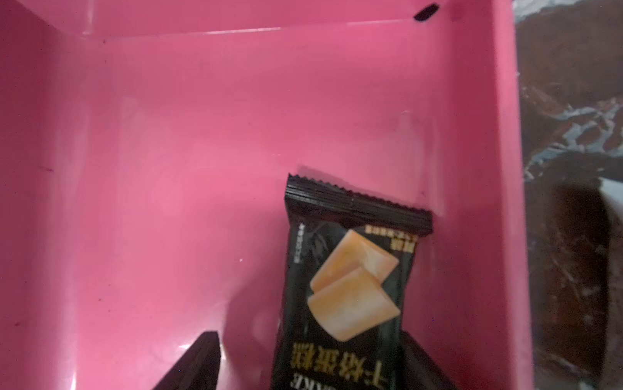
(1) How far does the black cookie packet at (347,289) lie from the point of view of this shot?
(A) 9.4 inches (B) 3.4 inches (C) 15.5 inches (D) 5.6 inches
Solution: B
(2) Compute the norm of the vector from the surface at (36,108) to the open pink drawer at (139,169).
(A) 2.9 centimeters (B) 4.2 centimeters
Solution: B
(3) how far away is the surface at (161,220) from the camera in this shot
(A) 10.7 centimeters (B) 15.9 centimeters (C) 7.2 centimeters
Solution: A
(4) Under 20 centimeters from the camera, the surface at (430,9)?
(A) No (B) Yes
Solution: B
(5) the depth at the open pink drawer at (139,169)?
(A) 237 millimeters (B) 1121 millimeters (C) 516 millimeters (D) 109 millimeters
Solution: D
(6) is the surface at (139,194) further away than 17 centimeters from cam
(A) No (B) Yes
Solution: A
